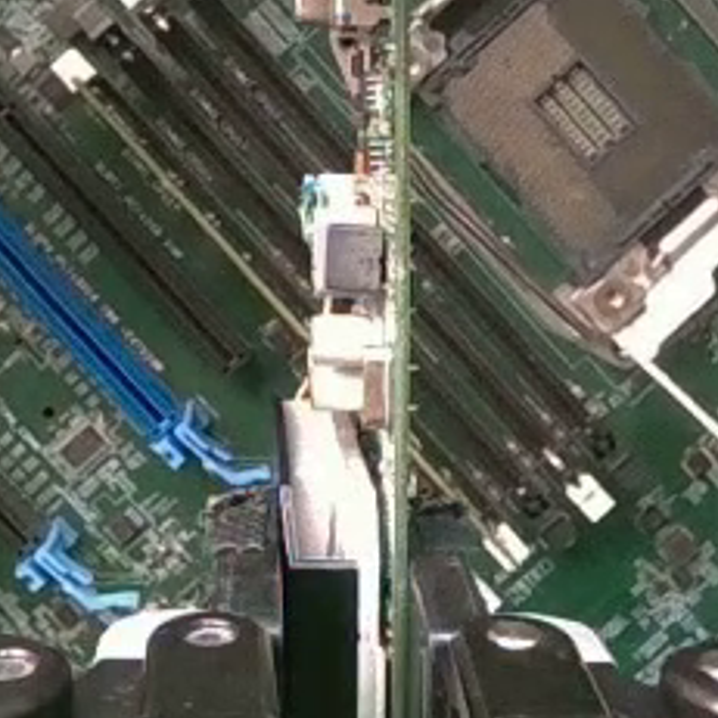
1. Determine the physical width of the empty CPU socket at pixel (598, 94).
6.1 centimeters
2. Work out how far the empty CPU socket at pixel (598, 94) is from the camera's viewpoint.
27.5 centimeters
